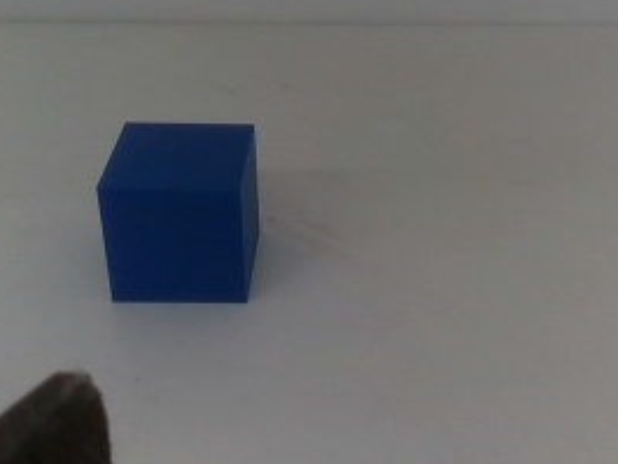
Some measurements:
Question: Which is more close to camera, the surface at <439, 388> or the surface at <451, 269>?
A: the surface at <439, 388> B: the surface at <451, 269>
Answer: A: the surface at <439, 388>

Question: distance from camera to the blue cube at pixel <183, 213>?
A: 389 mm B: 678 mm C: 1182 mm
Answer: A: 389 mm

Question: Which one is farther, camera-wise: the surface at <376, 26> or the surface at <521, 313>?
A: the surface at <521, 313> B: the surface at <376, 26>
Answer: B: the surface at <376, 26>

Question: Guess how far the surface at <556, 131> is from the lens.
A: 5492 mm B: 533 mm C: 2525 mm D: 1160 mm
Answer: B: 533 mm

